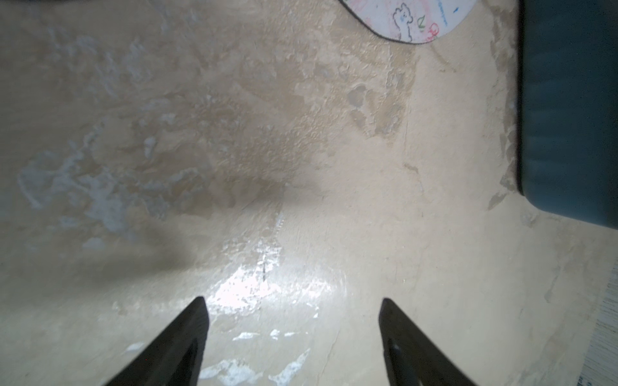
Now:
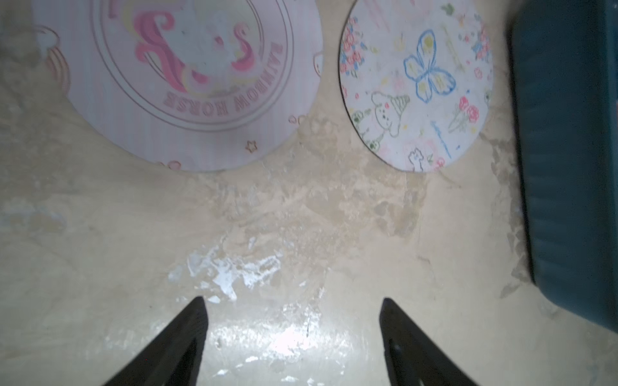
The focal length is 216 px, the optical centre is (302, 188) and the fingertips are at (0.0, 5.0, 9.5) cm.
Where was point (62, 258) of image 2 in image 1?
out of view
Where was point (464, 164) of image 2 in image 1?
[461, 38]
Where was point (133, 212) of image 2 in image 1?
out of view
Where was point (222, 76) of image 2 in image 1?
out of view
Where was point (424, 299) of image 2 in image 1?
[411, 217]
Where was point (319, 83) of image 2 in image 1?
out of view
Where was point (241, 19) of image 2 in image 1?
out of view
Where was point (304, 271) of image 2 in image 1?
[249, 191]
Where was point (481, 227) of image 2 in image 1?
[475, 126]
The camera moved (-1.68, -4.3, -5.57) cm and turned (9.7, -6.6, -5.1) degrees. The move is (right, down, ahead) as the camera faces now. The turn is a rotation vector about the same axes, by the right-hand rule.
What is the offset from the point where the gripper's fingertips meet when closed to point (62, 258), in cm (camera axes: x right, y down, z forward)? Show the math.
Match in image 1: out of view, so can't triangulate
Estimated depth: about 12.8 cm
Right of the camera: about -14.3 cm
Down from the camera: about 3.9 cm
From the fingertips = (right, down, depth) - fingertips = (-14.3, 3.9, 12.8) - (0.0, 5.0, 9.5) = (-14.3, -1.1, 3.3) cm
If I closed now, would that point be between the fingertips? no
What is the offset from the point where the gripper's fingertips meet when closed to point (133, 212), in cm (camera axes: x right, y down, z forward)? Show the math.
Match in image 1: out of view, so can't triangulate
Estimated depth: about 13.8 cm
Right of the camera = (x - centre x) * depth / focal length = (133 - 302) * 13.8 / 216 = -10.8 cm
Down from the camera = (y - centre y) * depth / focal length = (212 - 188) * 13.8 / 216 = 1.5 cm
From the fingertips = (right, down, depth) - fingertips = (-10.8, 1.5, 13.8) - (0.0, 5.0, 9.5) = (-10.8, -3.5, 4.3) cm
If I closed now, would that point be between the fingertips? no
